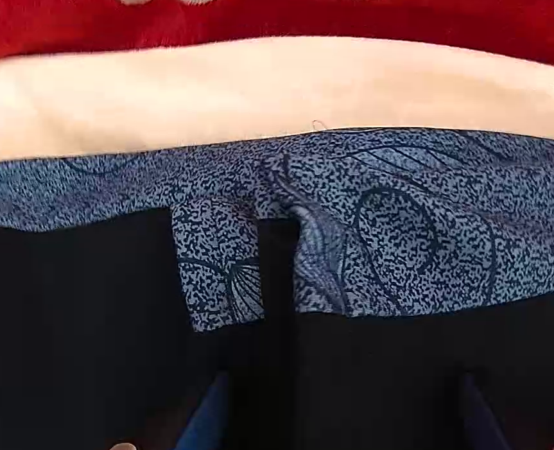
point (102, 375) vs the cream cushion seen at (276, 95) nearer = point (102, 375)
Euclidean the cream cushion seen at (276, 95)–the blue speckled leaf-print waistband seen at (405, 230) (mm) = 97
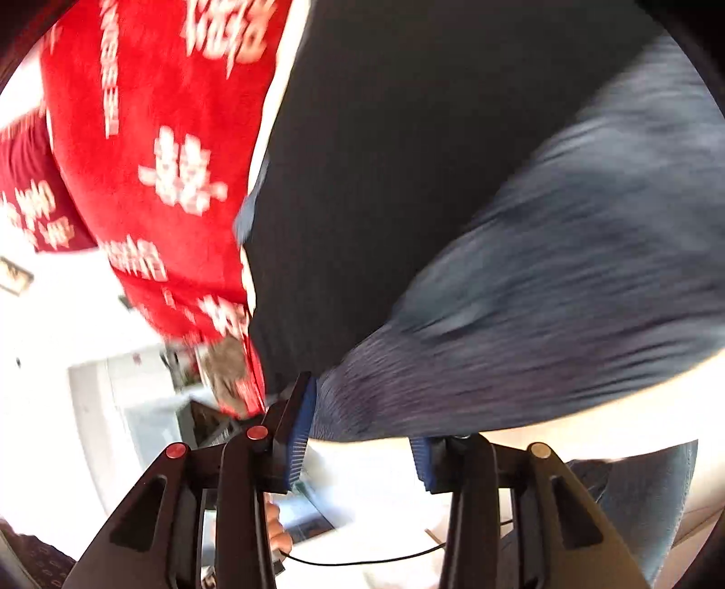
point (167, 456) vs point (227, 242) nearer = point (167, 456)
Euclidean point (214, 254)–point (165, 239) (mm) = 149
